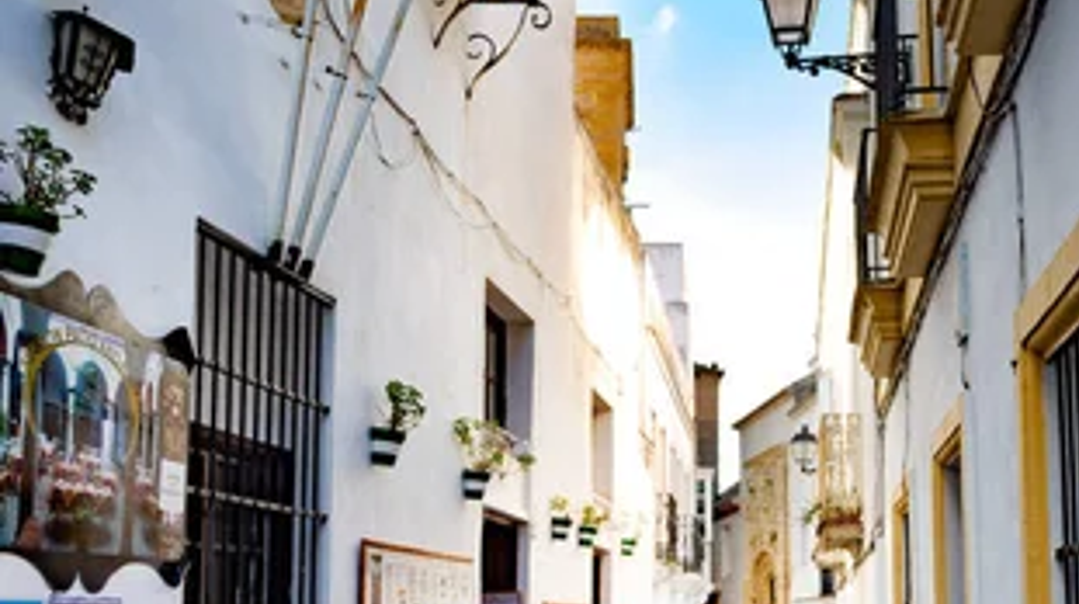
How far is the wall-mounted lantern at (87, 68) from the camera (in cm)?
445.3
